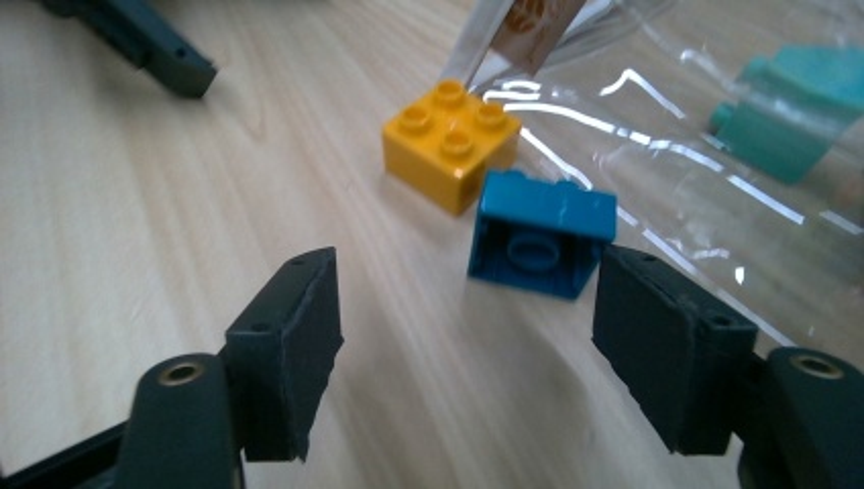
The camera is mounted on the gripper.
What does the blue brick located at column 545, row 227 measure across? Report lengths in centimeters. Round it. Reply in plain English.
From the image, the width of the blue brick located at column 545, row 227 is estimated at 3 centimeters.
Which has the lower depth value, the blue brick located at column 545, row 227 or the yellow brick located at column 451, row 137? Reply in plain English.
Of the blue brick located at column 545, row 227 and the yellow brick located at column 451, row 137, nearest the camera position is the blue brick.
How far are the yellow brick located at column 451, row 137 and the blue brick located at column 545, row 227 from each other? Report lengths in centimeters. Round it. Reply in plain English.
Measured point to point, the yellow brick located at column 451, row 137 and the blue brick located at column 545, row 227 are 4 centimeters apart.
